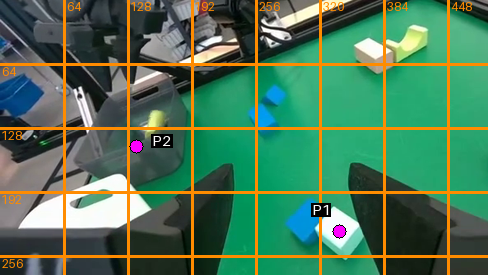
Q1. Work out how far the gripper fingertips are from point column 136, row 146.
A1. 12.4in

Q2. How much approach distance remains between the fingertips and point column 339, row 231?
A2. 3.8in

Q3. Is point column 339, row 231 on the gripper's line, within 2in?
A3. no

